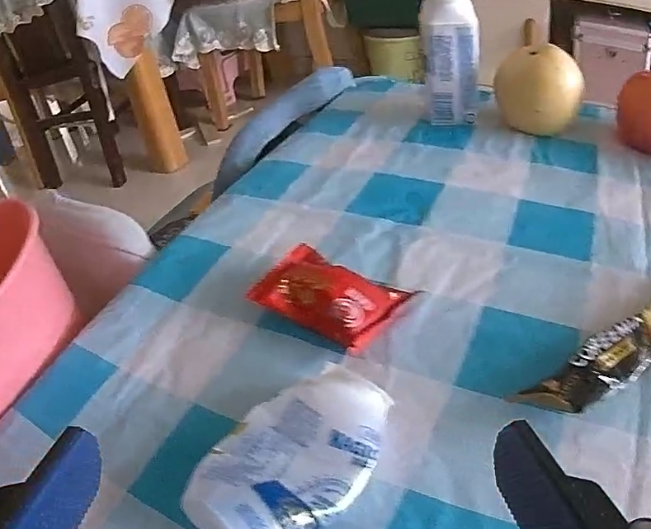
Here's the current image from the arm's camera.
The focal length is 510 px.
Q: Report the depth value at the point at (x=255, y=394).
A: ~24.0 centimeters.
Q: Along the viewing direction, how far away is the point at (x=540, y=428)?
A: ~20.3 centimeters.
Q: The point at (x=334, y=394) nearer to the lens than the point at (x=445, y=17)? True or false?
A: True.
